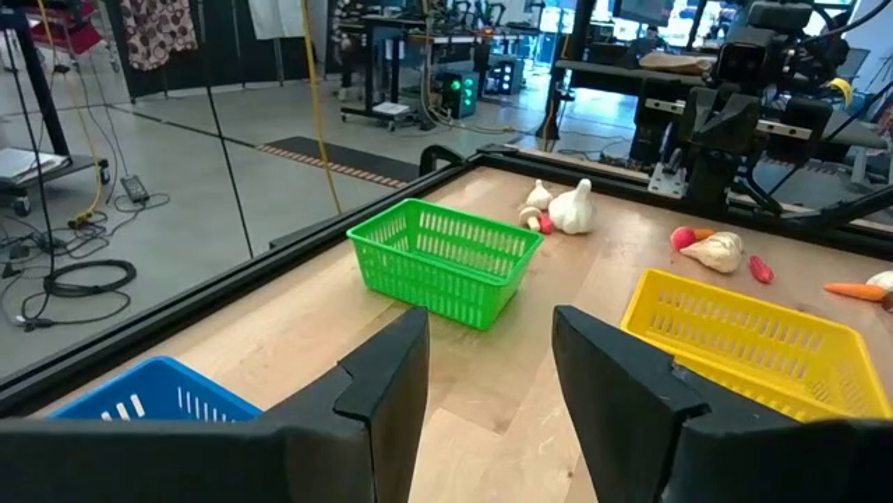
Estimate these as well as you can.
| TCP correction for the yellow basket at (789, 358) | right 25.3 cm, down 13.9 cm |
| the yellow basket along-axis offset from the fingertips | 20.5 cm |
